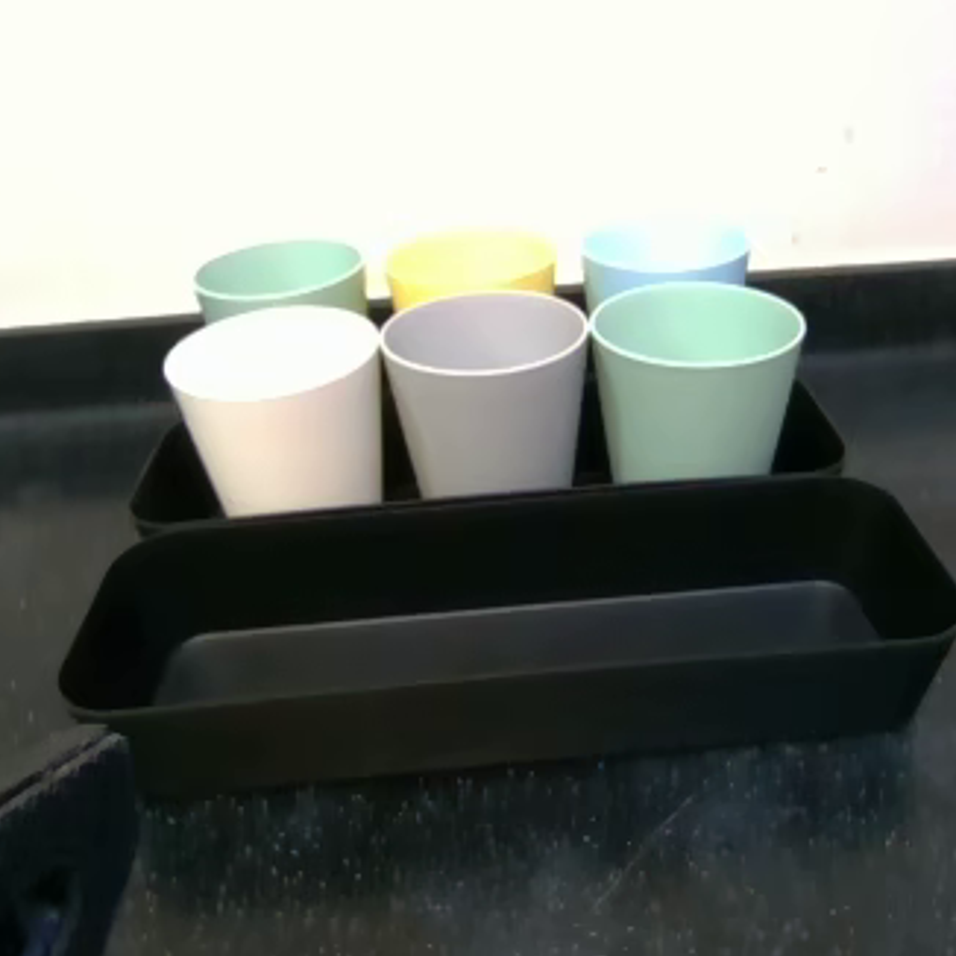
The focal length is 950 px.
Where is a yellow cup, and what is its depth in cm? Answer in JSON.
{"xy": [488, 253], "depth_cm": 46.8}
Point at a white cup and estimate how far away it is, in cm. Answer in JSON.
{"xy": [259, 403], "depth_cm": 32.2}
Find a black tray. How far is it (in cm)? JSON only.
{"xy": [579, 623], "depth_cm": 34.7}
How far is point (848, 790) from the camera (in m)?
0.281
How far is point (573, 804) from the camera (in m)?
0.281
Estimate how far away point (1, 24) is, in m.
0.433
